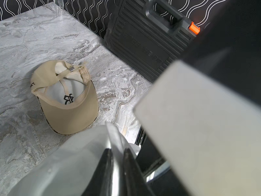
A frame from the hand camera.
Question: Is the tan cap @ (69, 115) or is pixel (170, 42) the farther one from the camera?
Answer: pixel (170, 42)

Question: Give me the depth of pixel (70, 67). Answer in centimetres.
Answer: approximately 40 centimetres

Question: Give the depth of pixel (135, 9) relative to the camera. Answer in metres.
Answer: approximately 0.39 metres

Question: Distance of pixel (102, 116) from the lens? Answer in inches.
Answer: approximately 16 inches

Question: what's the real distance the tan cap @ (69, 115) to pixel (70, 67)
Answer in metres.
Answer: approximately 0.17 metres

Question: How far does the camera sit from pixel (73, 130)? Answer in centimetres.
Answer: approximately 35 centimetres

